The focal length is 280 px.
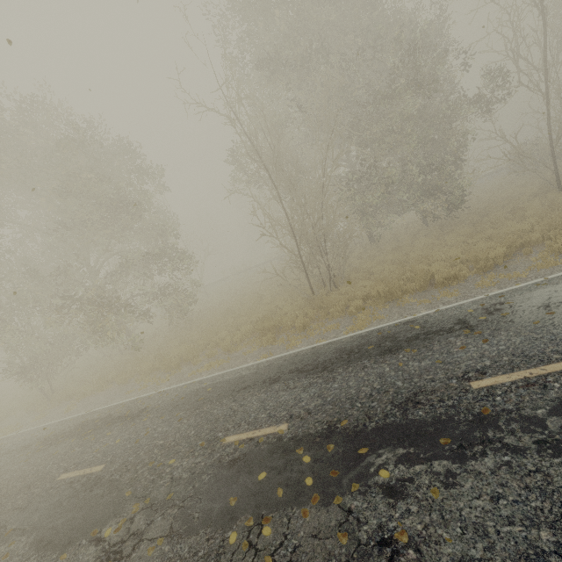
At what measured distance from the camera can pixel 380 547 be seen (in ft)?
10.6

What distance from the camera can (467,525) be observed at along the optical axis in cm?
311

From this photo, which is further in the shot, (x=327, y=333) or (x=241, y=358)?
(x=241, y=358)

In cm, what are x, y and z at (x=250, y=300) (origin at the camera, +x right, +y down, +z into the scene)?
(-213, 139, 1973)

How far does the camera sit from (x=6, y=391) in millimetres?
23344

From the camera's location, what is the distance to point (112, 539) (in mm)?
4805

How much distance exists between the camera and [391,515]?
11.4 ft

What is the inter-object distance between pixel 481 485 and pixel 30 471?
37.3ft

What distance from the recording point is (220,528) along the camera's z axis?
4223 mm

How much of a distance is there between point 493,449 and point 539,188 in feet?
63.9

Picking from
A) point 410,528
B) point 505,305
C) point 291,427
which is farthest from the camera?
point 505,305

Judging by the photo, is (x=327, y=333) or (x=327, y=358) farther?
(x=327, y=333)

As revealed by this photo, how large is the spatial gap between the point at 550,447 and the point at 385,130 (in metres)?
15.7

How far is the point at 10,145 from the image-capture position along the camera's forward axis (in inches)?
518

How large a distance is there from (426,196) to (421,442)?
1680 centimetres

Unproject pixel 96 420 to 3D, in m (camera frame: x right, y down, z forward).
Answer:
(-6.72, 5.06, 10.21)

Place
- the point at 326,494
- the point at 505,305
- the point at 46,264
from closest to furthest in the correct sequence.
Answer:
the point at 326,494, the point at 505,305, the point at 46,264

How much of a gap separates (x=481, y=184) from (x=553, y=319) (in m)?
30.9

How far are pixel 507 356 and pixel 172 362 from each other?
1226cm

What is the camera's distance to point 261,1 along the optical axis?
13539 mm

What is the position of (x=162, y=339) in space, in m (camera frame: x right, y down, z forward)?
(-8.28, 4.07, 19.56)

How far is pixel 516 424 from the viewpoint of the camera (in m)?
3.92

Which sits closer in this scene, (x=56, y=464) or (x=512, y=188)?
(x=56, y=464)
